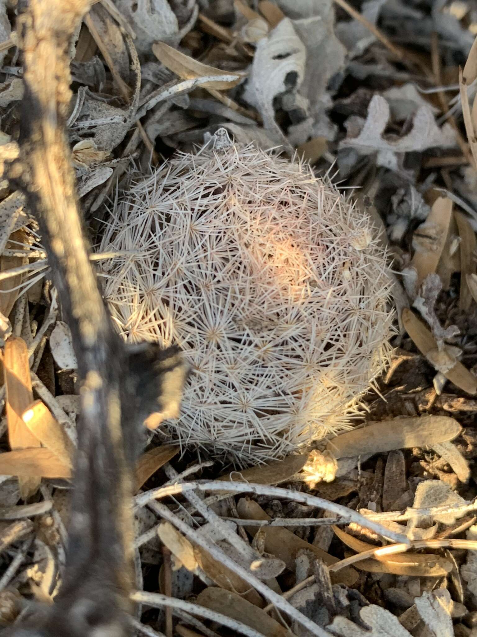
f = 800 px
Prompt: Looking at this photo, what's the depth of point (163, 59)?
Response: 10.1 centimeters

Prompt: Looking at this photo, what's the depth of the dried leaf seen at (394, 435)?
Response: 10.2 centimeters

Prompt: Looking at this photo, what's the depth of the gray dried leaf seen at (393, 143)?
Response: 11.0 centimeters

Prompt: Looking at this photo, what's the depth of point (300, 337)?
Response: 8.7 centimeters

